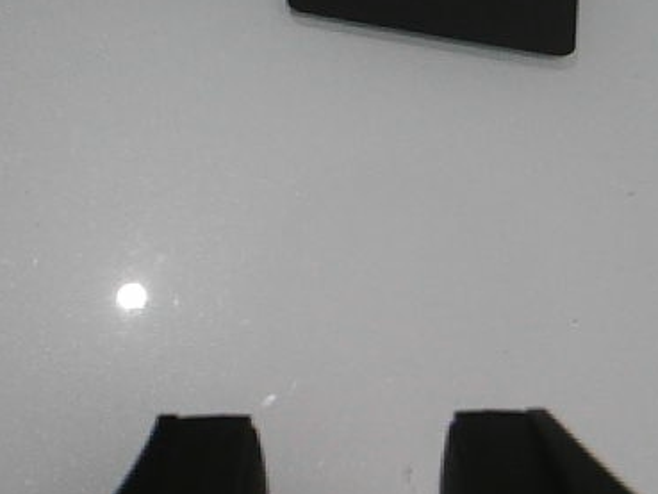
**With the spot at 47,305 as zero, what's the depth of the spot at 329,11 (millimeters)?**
Just about 119 millimeters.

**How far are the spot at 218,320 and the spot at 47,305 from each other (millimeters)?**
Roughly 73 millimeters in a straight line.

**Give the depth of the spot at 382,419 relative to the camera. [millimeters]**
That's 354 millimeters.

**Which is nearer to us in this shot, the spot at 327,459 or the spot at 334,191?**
I'd say the spot at 327,459.

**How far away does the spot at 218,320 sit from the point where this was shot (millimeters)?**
About 377 millimeters.

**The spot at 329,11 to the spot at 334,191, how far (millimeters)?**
Around 129 millimeters.

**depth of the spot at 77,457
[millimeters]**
The camera is 338 millimeters from the spot at 77,457.

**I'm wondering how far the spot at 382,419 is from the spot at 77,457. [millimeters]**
Just about 119 millimeters.

